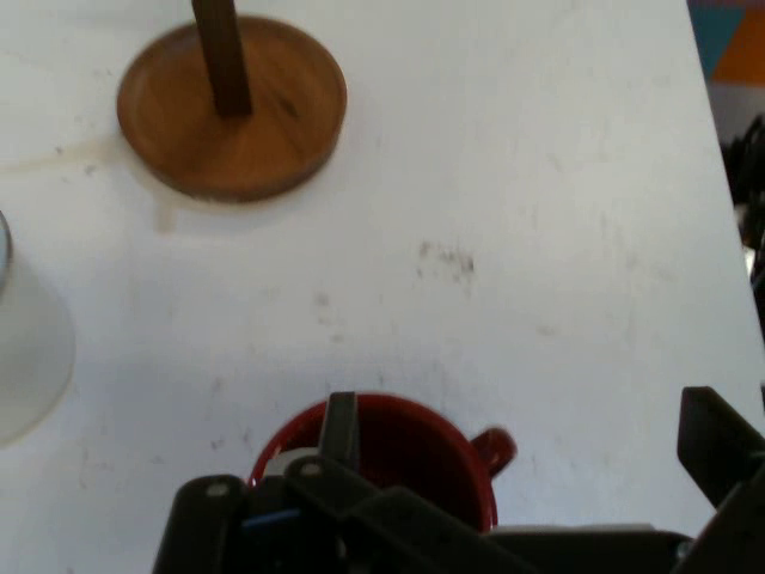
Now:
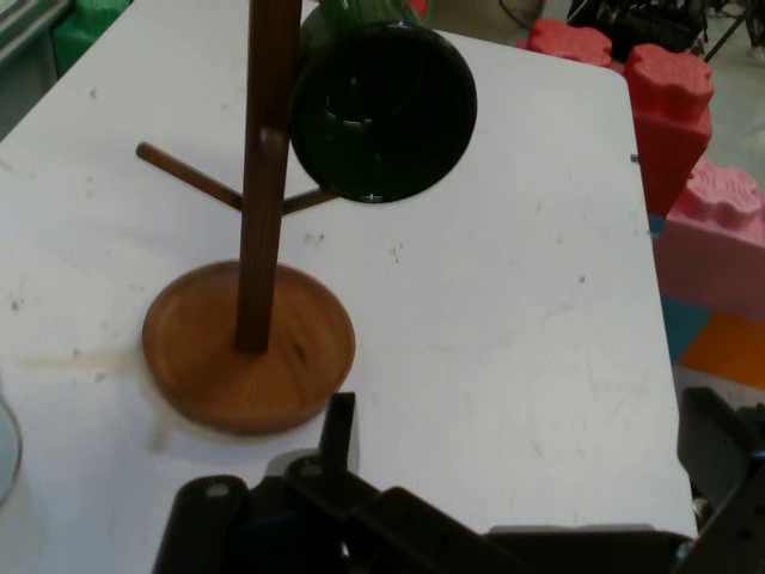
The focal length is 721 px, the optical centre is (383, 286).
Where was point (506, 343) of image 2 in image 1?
[511, 57]
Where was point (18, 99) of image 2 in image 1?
out of view
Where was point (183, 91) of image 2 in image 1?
out of view
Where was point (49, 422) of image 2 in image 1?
[49, 223]
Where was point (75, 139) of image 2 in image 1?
out of view
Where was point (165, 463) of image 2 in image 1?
[175, 241]
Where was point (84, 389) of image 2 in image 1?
[75, 185]
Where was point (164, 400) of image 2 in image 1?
[159, 181]
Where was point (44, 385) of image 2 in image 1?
[34, 188]
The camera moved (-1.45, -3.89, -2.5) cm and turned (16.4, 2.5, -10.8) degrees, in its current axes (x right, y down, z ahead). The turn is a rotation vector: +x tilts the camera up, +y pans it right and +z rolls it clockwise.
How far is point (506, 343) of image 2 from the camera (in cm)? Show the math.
In image 1: (511, 57)
Lens distortion: small
With the camera's turn undone = (511, 57) rotated by (-16.4, -2.5, 10.8) degrees = (494, 294)
Shift in y = 294 − 343 = -49 px
Pixels from centre = 294 − 286 = 8 px
Depth = (focal length × move down − pixels from centre × move ahead) / shift = (721 × (-3.89) − 8 × (-2.5)) / (-49) = (-2804.69 − (-20)) / (-49) = -2784.69 / (-49) = 56.8 cm
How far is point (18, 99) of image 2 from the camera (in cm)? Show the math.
In image 1: out of view, so can't triangulate
Depth by eye ≈ 101.4 cm
